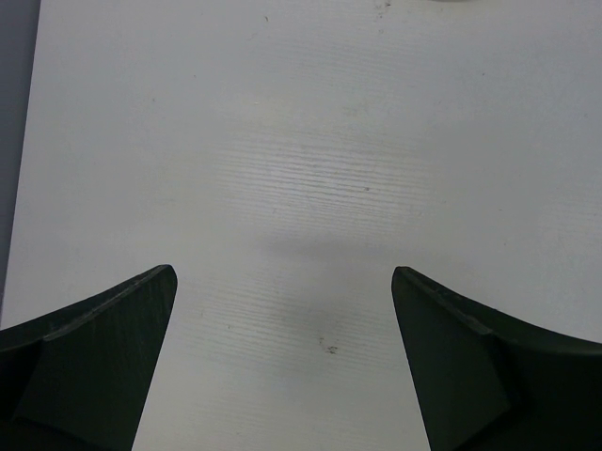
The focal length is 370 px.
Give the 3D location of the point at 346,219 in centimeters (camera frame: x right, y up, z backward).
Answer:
(3.9, 1.0, -29.0)

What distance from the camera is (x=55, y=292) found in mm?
313

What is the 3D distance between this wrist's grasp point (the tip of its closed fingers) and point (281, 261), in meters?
0.145

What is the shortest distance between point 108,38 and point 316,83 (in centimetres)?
18.0

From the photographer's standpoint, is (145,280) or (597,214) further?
(597,214)

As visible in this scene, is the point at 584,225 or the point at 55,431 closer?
the point at 55,431

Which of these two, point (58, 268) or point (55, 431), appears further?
point (58, 268)

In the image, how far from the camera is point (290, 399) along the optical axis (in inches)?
11.64

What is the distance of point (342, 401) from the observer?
0.957ft

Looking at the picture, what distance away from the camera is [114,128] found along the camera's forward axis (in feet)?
1.003

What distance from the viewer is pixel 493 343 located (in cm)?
7.4

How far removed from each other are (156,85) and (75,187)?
0.110 metres

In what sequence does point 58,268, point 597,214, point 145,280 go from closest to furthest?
point 145,280, point 597,214, point 58,268

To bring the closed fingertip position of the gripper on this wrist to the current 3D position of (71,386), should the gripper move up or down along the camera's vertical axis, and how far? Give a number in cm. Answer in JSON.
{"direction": "down", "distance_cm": 1.8}

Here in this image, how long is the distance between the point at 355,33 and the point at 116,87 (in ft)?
0.660

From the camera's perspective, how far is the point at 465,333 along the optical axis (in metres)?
0.085

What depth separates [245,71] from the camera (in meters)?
0.295

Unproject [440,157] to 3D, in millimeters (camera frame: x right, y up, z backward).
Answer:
(110, 57, -282)

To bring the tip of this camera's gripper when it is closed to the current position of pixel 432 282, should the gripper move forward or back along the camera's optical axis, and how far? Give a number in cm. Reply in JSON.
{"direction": "back", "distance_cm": 3.0}

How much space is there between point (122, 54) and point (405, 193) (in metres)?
0.259

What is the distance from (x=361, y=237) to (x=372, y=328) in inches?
2.85

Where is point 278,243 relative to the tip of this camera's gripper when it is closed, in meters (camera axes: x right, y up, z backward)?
(-0.009, 0.007, -0.145)

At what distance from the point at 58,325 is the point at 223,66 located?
0.263 m

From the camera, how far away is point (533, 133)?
0.276 meters

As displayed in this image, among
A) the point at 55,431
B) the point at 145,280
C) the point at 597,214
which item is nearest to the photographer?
the point at 55,431

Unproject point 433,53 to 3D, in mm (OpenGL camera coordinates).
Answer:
(105, 138, -281)

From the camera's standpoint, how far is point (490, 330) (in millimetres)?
81
